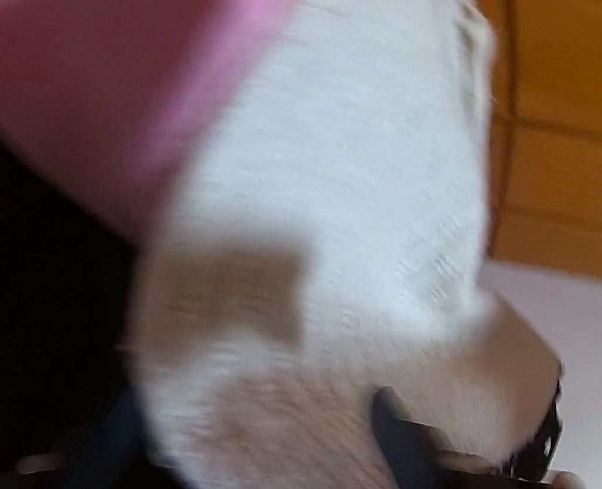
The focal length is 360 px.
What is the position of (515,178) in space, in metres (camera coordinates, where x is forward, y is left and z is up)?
(0.882, -0.599, 0.201)

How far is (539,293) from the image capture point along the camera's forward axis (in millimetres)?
1154

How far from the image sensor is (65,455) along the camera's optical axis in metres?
0.055

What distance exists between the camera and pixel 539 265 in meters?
1.193

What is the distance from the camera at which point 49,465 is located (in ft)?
0.167

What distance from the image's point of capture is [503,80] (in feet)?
2.079

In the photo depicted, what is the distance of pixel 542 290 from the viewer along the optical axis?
3.788 feet

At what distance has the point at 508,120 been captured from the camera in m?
0.724

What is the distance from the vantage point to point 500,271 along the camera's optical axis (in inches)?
49.40

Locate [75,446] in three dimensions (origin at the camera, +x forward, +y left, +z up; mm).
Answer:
(59, 48, -43)

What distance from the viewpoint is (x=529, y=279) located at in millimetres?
1196

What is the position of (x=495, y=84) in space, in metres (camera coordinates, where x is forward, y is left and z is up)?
(0.653, -0.425, 0.354)

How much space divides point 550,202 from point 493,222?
23.9 centimetres
